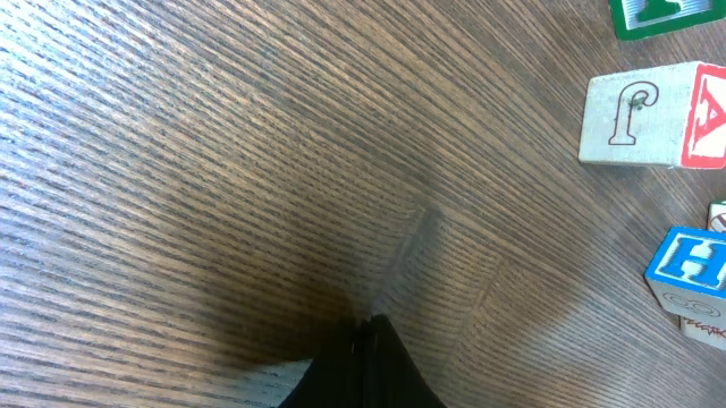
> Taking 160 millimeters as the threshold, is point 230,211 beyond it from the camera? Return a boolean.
False
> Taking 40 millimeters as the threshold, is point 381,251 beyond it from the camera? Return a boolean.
True
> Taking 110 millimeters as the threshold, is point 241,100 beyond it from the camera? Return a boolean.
False
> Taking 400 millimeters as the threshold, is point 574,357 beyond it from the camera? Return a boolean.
False
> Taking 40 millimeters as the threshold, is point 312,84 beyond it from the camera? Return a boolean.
True
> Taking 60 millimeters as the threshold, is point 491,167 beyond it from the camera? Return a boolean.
True
